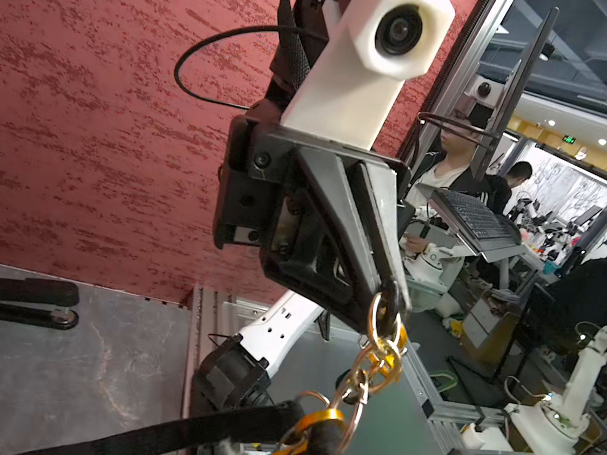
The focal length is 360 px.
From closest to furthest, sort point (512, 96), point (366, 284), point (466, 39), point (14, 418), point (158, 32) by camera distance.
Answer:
point (366, 284) → point (14, 418) → point (512, 96) → point (158, 32) → point (466, 39)

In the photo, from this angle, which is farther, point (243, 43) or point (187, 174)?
point (187, 174)

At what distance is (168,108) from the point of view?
62.6 centimetres

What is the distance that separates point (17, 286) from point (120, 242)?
0.179 metres

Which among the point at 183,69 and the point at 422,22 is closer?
the point at 422,22

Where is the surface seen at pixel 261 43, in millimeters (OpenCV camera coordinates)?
(-61, -265, 606)

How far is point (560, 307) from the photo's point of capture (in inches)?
82.03

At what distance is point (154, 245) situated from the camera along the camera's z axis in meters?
0.724

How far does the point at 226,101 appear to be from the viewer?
0.634m

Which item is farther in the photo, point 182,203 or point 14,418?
point 182,203

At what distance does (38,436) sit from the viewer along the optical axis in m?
0.440

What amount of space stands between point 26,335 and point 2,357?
41mm

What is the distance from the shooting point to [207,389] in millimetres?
439

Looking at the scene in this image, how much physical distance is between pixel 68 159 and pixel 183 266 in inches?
9.73

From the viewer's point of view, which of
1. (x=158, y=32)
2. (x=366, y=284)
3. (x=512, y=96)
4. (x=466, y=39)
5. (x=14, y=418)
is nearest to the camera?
(x=366, y=284)

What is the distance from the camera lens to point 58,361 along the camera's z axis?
524 millimetres

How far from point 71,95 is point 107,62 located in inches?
2.83

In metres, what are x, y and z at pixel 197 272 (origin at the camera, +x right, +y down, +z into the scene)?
(-0.210, 0.089, 0.766)

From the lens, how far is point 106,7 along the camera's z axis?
55.9cm

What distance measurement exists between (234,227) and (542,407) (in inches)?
36.96

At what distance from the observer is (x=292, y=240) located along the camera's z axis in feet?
0.595

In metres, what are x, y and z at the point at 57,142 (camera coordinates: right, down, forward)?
(-0.371, -0.118, 0.622)

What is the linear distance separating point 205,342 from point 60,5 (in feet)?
1.638
